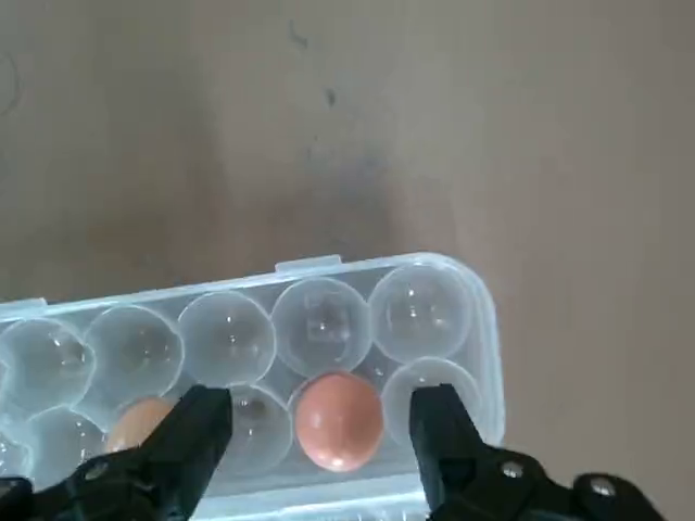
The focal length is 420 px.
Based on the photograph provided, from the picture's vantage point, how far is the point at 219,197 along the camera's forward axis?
0.23 metres

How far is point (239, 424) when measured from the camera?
0.23 m

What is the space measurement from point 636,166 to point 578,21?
80 mm

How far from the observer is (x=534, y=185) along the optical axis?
219mm

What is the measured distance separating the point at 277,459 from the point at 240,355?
0.189 feet

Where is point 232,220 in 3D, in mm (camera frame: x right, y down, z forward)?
(-63, -24, 226)

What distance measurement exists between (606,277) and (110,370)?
0.27m

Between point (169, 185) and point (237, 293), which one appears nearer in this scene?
point (237, 293)

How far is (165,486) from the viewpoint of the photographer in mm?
92

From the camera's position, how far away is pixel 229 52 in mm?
216

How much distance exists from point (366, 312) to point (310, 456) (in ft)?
0.24

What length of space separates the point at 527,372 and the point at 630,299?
68mm

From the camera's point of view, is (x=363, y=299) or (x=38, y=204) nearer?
(x=363, y=299)

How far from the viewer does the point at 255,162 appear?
8.76 inches

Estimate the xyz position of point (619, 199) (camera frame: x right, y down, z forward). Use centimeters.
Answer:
(14.1, -3.5, 21.9)

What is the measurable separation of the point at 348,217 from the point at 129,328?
0.411 feet

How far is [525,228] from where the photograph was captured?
22.2cm

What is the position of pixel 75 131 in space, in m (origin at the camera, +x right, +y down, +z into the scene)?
(-0.148, -0.071, 0.223)

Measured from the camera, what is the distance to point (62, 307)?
200 millimetres

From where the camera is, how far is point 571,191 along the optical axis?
219 millimetres
